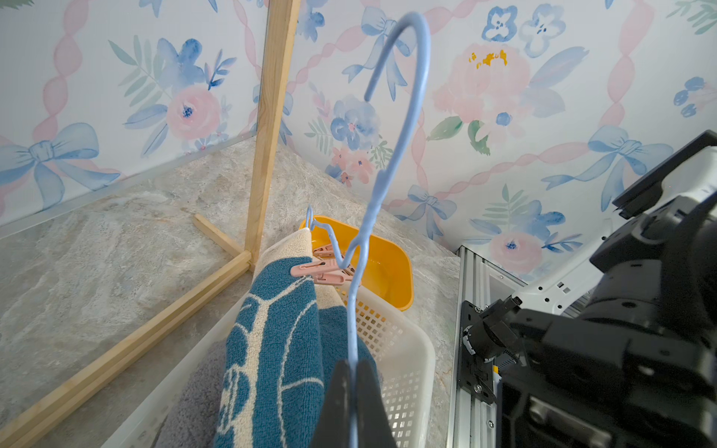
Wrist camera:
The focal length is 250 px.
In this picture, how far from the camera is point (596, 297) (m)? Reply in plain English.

The camera depth at point (596, 297) is 0.144 m.

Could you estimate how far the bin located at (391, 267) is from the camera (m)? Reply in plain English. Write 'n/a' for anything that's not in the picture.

The bin located at (391, 267) has a depth from the camera of 0.574 m.

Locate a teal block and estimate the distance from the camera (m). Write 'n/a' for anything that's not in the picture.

n/a

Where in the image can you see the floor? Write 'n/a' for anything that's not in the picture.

(116, 241)

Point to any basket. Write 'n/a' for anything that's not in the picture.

(412, 348)

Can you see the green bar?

Nope.

